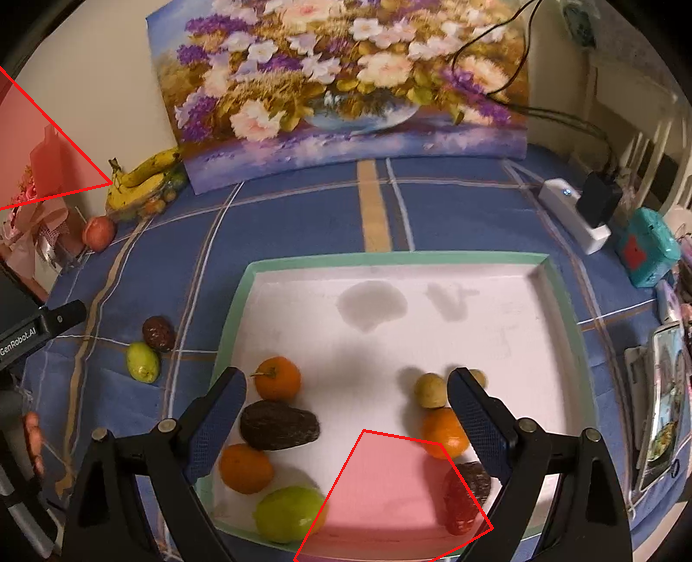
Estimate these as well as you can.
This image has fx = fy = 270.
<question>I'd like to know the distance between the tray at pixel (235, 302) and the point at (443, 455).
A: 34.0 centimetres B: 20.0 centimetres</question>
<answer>B</answer>
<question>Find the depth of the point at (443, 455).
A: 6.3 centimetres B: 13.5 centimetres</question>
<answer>B</answer>
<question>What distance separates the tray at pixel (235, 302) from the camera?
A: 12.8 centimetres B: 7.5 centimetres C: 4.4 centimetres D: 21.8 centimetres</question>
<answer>D</answer>
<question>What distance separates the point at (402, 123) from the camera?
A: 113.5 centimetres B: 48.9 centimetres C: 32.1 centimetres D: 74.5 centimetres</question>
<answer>C</answer>
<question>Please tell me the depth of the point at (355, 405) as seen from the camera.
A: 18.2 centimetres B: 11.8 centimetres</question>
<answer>A</answer>
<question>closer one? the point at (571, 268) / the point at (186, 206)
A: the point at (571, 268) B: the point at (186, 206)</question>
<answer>A</answer>
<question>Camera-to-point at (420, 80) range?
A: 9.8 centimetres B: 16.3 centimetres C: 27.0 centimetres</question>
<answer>C</answer>
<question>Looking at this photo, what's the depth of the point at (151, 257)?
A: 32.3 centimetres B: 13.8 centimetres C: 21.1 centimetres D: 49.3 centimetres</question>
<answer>A</answer>
